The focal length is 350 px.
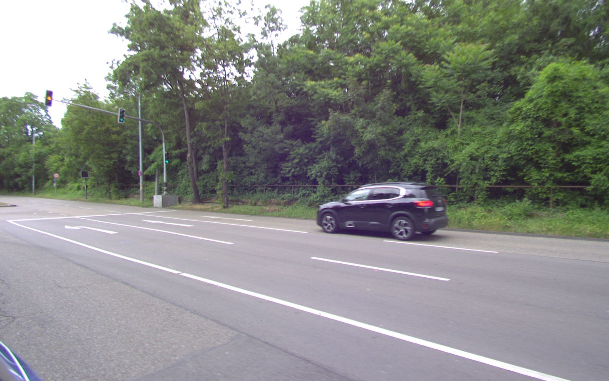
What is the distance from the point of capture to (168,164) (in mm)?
28250

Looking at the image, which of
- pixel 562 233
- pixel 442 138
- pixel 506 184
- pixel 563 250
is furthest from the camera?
pixel 442 138

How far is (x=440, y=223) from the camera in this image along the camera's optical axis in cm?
957

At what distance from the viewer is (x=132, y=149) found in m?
33.9

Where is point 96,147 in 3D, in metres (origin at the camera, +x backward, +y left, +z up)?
(-33.83, 20.06, 4.03)

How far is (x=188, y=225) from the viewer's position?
14.6m

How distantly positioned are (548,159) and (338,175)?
9408mm

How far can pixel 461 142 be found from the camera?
48.1 ft

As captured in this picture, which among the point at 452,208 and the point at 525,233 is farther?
the point at 525,233

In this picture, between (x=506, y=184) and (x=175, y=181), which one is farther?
(x=175, y=181)

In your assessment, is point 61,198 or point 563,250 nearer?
point 563,250

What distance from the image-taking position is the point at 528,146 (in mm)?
12286

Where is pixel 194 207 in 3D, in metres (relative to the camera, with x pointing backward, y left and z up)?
(-25.13, 7.81, -1.15)

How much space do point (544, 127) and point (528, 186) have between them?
84.9 inches

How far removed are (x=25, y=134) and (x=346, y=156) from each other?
2717 inches

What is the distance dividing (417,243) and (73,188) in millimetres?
53327

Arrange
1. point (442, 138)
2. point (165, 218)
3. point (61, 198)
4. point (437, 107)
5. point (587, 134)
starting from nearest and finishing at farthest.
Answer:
1. point (587, 134)
2. point (442, 138)
3. point (437, 107)
4. point (165, 218)
5. point (61, 198)

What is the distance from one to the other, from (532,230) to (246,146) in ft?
62.0

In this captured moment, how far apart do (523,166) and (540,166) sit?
2.21ft

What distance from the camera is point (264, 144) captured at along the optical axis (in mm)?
20418

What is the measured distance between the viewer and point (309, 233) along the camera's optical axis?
12032mm

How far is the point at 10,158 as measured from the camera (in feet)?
199

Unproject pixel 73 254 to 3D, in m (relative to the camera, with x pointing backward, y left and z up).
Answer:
(-8.53, 5.61, -1.50)
